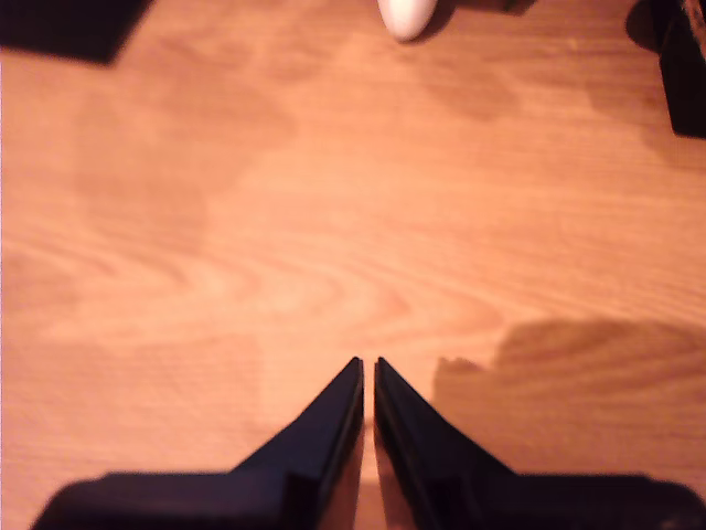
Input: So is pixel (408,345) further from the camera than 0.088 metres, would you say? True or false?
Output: True.
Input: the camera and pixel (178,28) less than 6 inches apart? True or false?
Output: False.
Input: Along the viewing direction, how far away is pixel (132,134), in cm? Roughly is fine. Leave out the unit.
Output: 27
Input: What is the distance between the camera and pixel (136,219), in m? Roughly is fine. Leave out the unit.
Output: 0.25
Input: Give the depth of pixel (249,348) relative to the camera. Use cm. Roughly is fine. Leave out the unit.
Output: 21
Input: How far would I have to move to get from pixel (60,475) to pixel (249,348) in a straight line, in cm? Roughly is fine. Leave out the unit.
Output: 9
